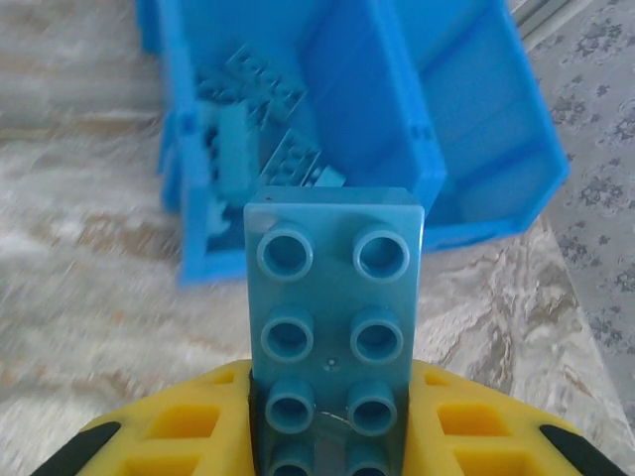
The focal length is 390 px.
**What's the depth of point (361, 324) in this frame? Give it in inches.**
2.7in

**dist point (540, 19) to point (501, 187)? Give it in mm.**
301mm

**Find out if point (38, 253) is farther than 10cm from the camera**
yes

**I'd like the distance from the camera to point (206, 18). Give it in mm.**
319mm

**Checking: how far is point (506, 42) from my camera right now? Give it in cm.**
34.6cm

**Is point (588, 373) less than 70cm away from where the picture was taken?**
yes

